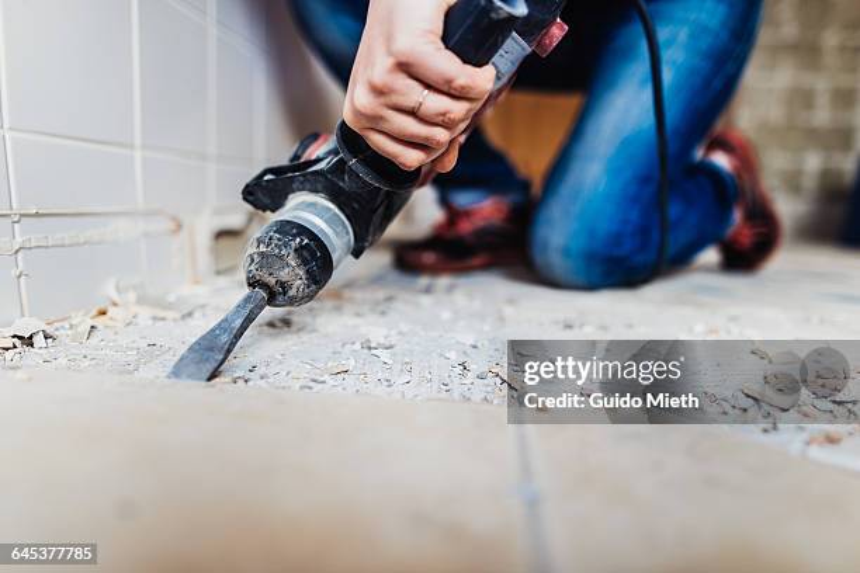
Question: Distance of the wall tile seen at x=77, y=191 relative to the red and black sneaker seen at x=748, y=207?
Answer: 0.837 meters.

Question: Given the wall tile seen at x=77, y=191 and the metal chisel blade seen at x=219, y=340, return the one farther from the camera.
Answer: The wall tile.

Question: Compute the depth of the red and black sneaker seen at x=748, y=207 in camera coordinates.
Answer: 0.883 meters.

